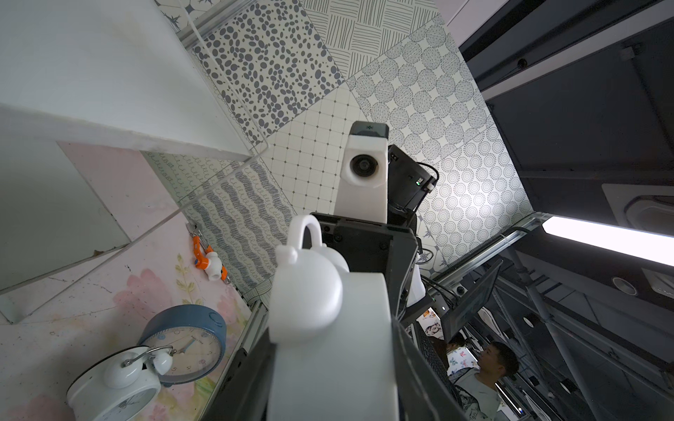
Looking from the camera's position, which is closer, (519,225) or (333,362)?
(333,362)

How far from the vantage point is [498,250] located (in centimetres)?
79.2

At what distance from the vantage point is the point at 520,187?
31.06 inches

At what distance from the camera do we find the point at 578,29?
1918 millimetres

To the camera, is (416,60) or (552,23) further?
(552,23)

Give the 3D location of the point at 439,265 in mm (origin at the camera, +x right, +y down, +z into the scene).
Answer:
(372, 196, 818)

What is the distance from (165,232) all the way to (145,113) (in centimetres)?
56.5

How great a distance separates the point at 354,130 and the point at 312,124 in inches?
22.85

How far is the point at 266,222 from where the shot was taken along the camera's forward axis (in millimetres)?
768

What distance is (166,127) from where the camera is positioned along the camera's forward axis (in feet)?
0.42

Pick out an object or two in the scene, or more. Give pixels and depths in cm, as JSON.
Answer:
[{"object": "blue clock", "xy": [195, 348], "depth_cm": 37.9}]

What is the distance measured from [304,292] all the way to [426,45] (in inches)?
33.07

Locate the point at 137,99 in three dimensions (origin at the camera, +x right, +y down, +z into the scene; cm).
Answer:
(-9.6, -4.9, 11.6)

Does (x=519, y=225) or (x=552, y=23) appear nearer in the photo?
(x=519, y=225)

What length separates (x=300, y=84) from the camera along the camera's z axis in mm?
715

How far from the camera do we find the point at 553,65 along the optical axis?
5.197 feet

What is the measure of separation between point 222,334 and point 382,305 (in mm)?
387

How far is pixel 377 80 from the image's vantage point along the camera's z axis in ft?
2.36
